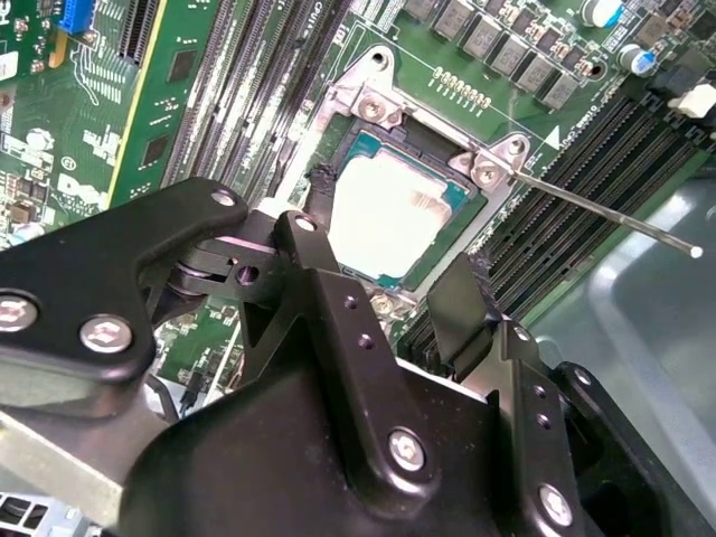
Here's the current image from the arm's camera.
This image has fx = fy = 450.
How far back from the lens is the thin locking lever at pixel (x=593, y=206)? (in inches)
Around 4.7 inches
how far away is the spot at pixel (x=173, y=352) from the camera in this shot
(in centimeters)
Around 22.2 centimeters
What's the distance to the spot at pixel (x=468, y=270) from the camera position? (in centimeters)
Around 14.1 centimeters
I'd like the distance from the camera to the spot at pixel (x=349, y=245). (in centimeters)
Around 17.2 centimeters
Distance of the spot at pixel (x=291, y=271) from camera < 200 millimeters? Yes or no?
Yes
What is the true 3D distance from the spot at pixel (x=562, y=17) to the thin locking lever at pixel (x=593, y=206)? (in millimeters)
Around 60 millimeters
